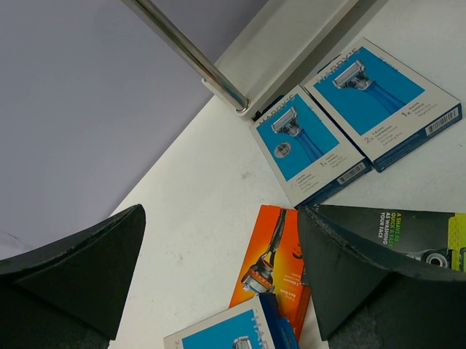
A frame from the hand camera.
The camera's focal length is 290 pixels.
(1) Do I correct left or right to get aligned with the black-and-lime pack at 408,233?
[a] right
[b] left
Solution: a
